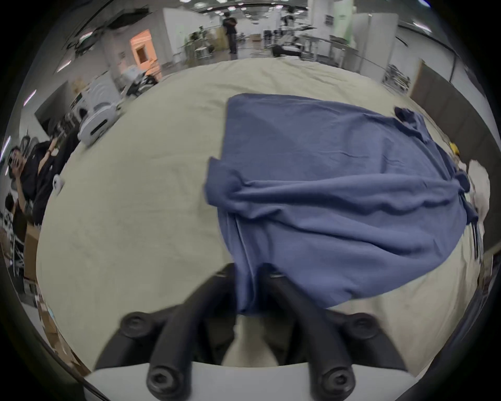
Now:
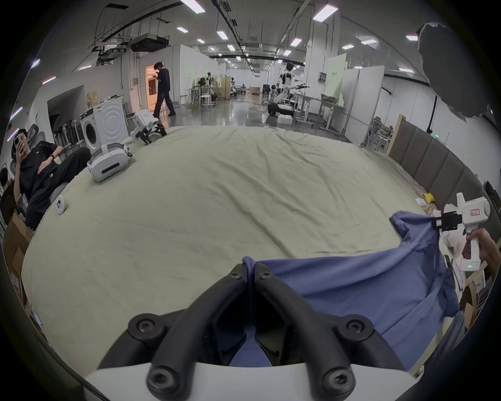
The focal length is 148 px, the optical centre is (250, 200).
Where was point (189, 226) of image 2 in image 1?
[175, 145]
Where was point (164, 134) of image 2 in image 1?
[156, 83]
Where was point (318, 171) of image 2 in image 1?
[336, 89]
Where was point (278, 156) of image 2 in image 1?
[287, 75]
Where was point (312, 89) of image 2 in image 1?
[319, 31]
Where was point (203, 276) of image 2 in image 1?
[188, 201]
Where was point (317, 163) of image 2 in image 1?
[334, 83]
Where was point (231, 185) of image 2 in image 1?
[230, 99]
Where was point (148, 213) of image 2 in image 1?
[133, 148]
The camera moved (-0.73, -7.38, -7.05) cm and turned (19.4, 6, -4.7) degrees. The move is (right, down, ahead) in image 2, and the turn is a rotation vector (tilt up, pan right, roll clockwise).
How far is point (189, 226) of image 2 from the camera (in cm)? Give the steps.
In image 1: (175, 145)
Lens distortion: too large to triangulate
Depth ≈ 26.5 cm
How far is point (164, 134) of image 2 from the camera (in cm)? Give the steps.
In image 1: (156, 83)
Lens distortion: too large to triangulate
Depth ≈ 68.6 cm
